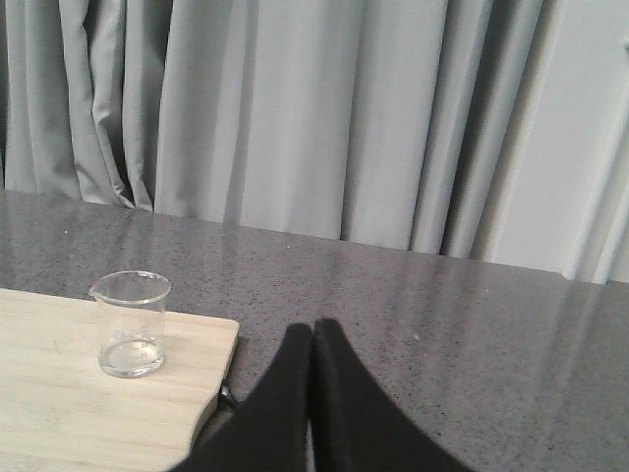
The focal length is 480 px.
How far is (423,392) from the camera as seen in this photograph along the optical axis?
41.0 cm

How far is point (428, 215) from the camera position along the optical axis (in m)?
0.763

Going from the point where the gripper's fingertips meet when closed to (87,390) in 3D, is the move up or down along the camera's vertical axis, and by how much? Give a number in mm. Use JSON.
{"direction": "down", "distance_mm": 78}

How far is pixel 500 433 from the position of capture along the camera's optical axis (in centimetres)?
37.6

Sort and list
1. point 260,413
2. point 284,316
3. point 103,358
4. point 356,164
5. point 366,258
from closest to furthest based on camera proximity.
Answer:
1. point 260,413
2. point 103,358
3. point 284,316
4. point 366,258
5. point 356,164

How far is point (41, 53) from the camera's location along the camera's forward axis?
679 millimetres

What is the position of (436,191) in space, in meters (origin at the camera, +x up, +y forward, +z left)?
(0.053, 0.750, -0.185)

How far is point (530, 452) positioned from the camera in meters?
0.360

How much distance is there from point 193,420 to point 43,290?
25.8 cm

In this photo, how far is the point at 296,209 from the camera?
29.74 inches

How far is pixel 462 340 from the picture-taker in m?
0.510

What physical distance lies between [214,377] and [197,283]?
0.200 m

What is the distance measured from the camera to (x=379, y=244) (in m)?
0.779

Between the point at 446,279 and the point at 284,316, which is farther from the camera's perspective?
the point at 446,279

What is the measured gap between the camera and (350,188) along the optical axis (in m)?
0.767

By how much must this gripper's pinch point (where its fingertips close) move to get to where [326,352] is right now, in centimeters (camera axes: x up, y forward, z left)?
(0.6, -2.1, -0.1)

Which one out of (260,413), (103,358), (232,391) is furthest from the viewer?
(232,391)

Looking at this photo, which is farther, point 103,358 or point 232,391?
point 232,391

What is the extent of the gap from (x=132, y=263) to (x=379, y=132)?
40.1cm

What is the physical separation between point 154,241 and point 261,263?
147 millimetres

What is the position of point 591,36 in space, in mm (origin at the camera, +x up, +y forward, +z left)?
(265, 681, -384)

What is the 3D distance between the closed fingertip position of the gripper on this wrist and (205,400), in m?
0.243

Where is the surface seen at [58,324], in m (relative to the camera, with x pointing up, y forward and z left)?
(-0.080, 0.391, 0.209)

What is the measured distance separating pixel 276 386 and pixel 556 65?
747mm

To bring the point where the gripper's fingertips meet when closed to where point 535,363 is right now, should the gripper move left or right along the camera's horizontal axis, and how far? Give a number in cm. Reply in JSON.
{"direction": "right", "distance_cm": 21.7}

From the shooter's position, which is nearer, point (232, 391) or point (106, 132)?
point (232, 391)

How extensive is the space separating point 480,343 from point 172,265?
1.187 ft
